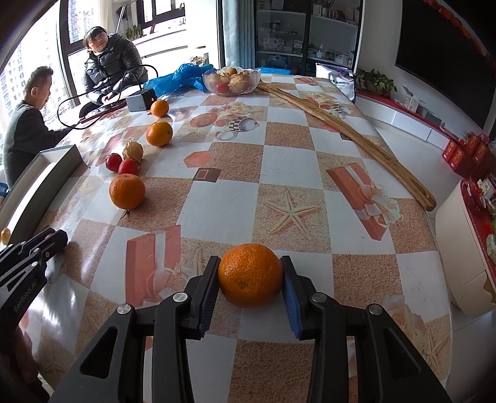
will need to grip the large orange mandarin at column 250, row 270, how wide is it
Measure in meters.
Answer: 0.033
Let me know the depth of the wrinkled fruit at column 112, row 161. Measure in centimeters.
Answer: 18.3
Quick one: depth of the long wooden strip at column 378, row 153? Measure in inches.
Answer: 7.6
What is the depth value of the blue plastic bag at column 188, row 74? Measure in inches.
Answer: 14.0
